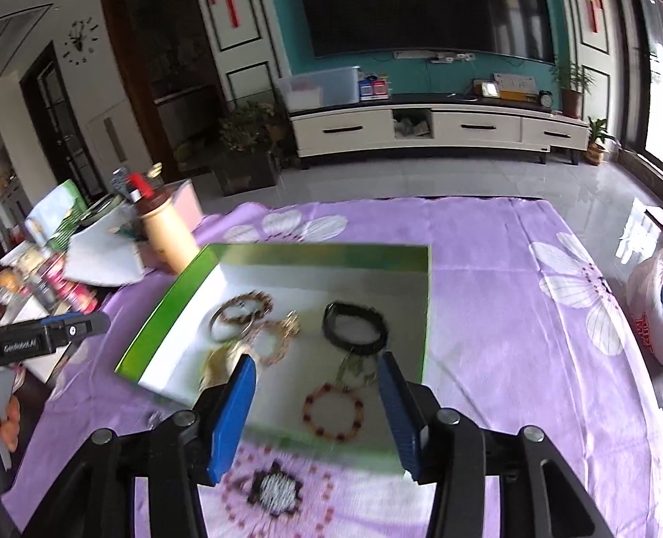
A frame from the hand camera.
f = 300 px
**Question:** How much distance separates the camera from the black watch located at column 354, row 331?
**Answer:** The black watch located at column 354, row 331 sits about 31.1 cm away.

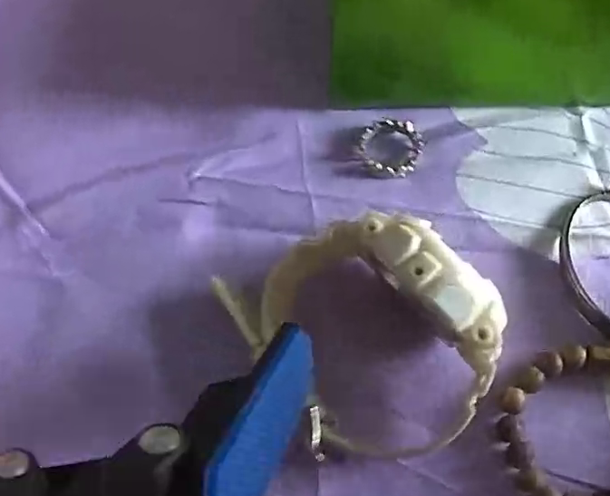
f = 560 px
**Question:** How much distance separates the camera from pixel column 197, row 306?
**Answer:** Pixel column 197, row 306 sits about 16.8 cm away.

